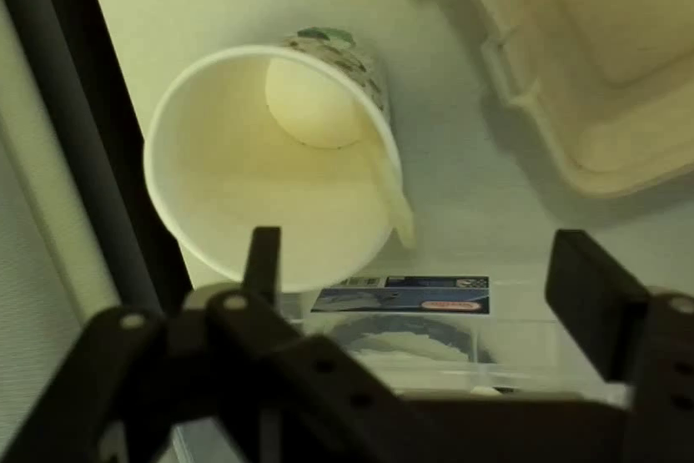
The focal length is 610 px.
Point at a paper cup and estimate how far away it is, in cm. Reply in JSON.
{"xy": [253, 153], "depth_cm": 27.9}
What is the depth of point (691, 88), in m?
0.265
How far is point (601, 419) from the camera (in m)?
0.091
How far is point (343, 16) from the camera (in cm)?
29.2
